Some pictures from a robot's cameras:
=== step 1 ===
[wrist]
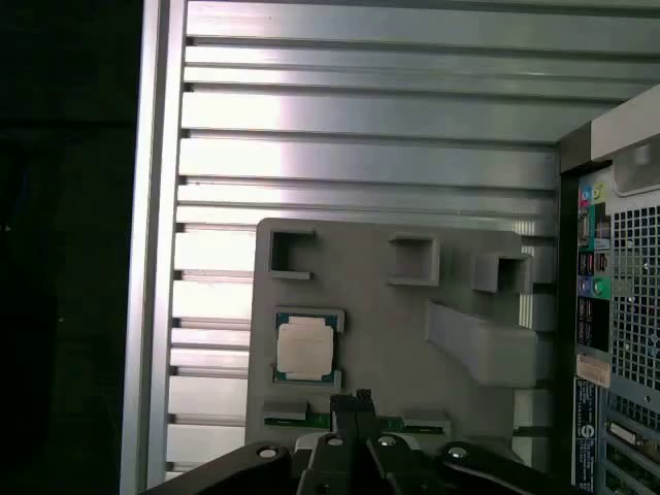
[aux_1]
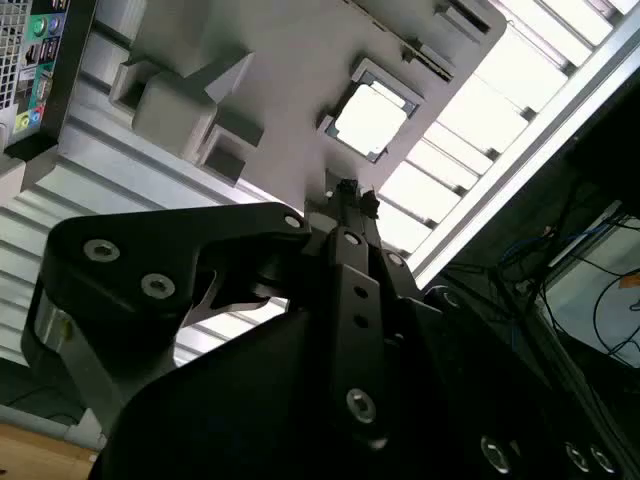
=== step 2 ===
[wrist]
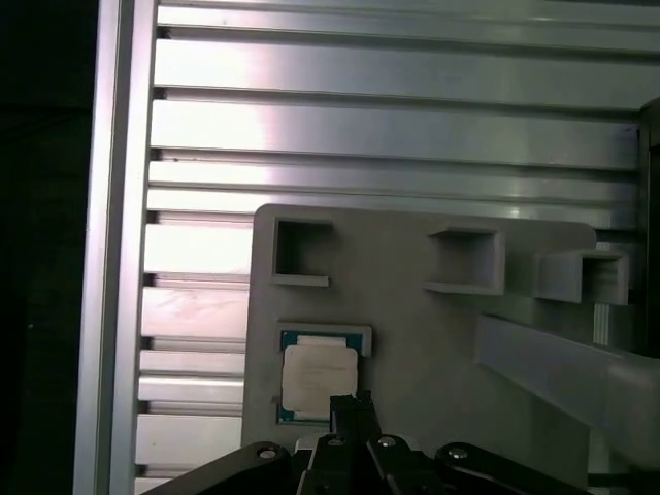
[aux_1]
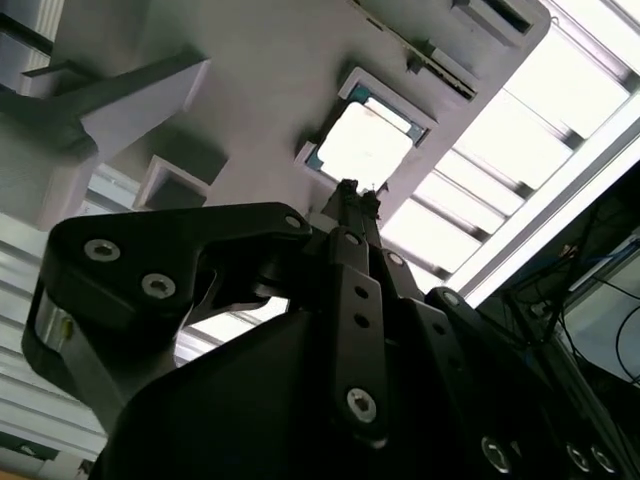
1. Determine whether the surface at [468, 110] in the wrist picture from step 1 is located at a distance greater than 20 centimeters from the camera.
yes
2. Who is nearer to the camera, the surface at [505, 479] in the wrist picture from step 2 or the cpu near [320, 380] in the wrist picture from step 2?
the surface at [505, 479] in the wrist picture from step 2
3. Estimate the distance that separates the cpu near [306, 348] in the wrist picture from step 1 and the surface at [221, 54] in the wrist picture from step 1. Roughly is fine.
26 centimeters
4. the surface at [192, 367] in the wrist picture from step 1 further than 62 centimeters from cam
no
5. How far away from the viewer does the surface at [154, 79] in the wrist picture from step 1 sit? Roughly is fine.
35 centimeters
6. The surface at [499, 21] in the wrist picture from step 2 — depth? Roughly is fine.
27 centimeters
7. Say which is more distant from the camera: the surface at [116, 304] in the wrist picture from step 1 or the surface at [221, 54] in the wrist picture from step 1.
the surface at [116, 304] in the wrist picture from step 1
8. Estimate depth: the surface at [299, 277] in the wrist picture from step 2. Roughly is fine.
21 centimeters
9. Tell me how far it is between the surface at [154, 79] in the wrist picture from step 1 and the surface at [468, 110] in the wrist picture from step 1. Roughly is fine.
27 centimeters
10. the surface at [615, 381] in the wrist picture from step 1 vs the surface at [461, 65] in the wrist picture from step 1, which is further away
the surface at [461, 65] in the wrist picture from step 1
